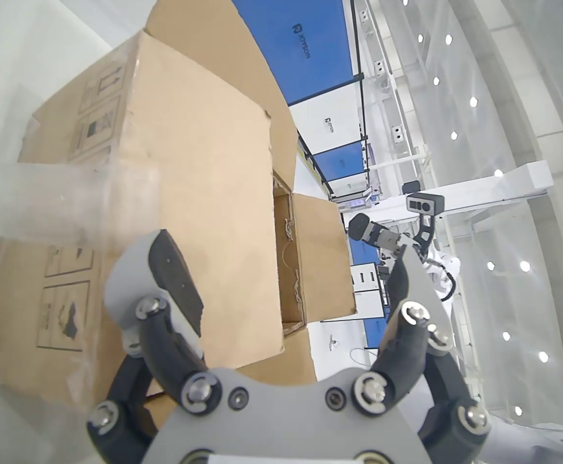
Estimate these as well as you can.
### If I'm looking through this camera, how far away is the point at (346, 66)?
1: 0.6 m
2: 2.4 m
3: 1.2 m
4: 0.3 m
2

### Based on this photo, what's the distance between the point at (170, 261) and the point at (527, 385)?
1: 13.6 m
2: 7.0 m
2

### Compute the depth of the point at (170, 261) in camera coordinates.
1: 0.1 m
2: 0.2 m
1

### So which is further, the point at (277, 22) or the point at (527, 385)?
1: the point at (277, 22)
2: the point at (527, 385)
2

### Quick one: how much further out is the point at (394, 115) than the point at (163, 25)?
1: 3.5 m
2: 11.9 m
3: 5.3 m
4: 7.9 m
3

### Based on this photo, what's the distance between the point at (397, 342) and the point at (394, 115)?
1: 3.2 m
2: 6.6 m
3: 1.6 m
2

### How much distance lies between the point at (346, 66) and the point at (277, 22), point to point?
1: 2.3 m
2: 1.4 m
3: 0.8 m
3

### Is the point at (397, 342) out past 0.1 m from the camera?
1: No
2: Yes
1

